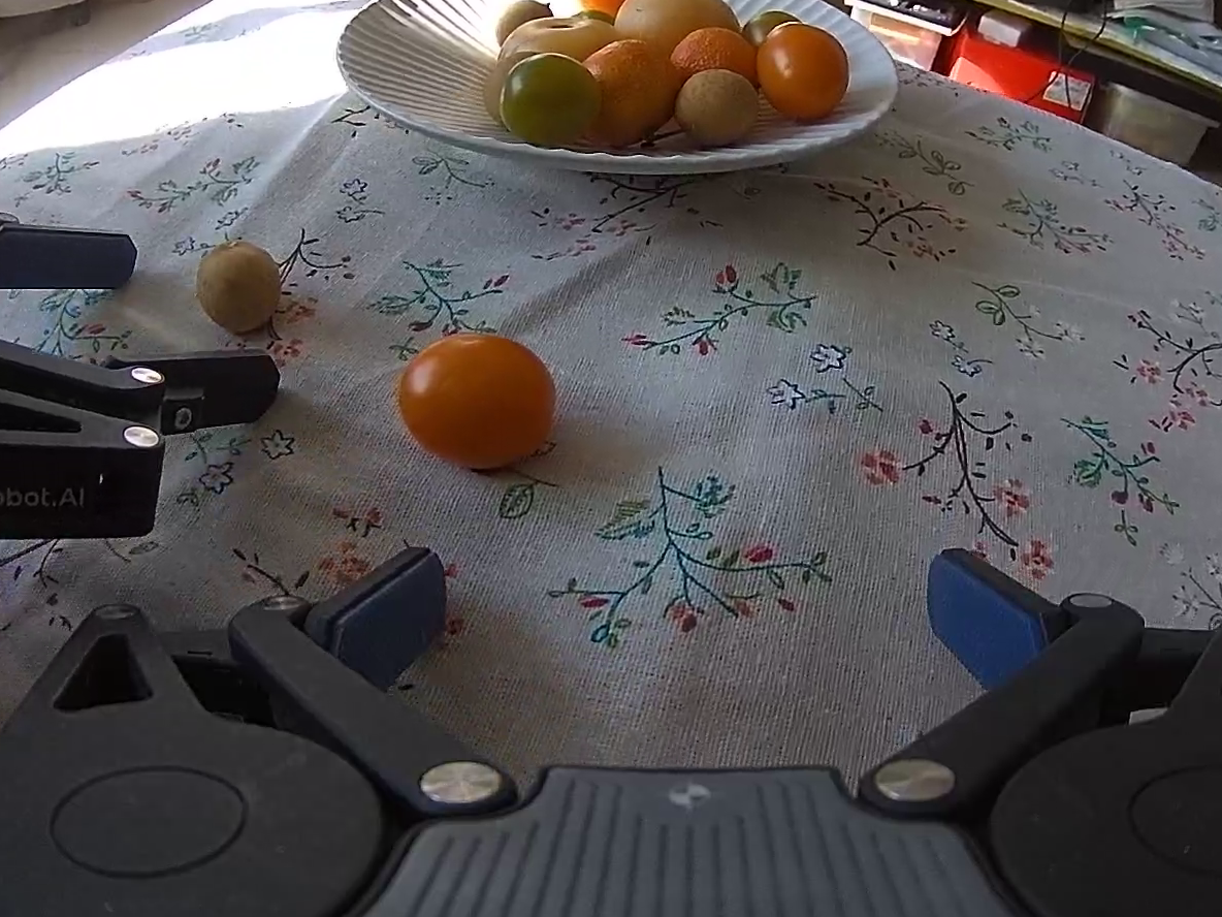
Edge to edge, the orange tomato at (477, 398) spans 35 millimeters.
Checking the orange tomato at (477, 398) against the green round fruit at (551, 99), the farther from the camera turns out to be the green round fruit.
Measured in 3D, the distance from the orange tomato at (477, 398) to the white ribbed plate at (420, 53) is 178 millimeters.
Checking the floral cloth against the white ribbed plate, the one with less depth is the floral cloth.
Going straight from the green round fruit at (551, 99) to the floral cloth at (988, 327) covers 146 millimeters.
